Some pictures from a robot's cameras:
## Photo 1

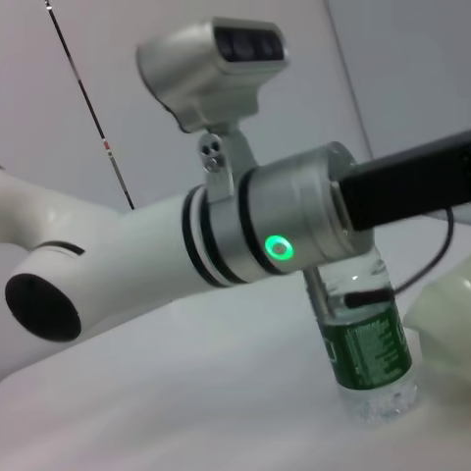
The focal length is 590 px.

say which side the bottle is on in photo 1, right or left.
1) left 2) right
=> 2
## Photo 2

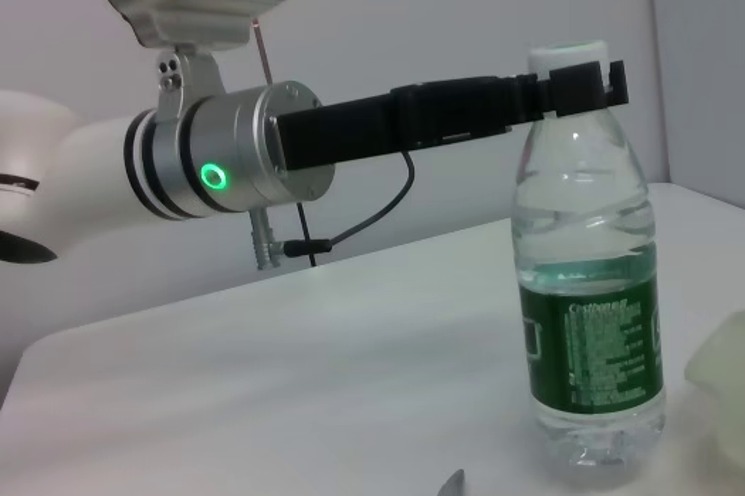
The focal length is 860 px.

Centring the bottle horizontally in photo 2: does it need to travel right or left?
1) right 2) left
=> 2
